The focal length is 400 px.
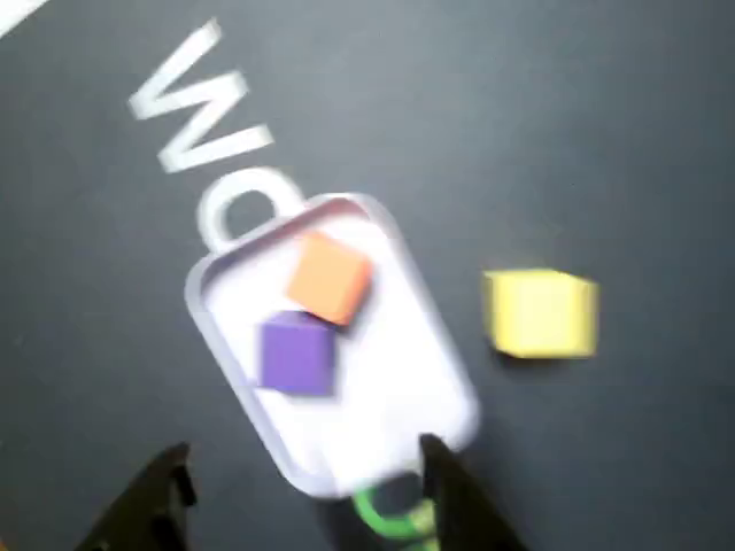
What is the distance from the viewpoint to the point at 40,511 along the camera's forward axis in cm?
19.4

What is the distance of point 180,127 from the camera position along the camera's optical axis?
16.3 centimetres

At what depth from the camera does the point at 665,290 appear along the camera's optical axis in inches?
5.88

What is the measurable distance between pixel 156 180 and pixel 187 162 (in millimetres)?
16

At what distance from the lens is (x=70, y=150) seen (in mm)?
169

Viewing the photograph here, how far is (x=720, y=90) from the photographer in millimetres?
139

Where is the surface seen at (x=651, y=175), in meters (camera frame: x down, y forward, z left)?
(-0.038, 0.144, -0.103)

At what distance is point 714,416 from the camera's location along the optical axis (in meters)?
0.156

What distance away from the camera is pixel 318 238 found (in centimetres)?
14.6

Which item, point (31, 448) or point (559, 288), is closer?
point (559, 288)

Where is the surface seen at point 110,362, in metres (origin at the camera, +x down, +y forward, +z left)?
(0.037, 0.180, 0.114)

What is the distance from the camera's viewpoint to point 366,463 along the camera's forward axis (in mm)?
175

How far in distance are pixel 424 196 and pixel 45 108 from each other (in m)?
0.163

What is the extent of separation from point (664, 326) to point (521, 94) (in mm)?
102

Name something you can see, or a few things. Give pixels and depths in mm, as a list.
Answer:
- orange block (330, 277): 146 mm
- purple block (296, 355): 151 mm
- yellow block (540, 311): 133 mm

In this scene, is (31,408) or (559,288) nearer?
(559,288)

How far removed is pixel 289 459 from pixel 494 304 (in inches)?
4.32
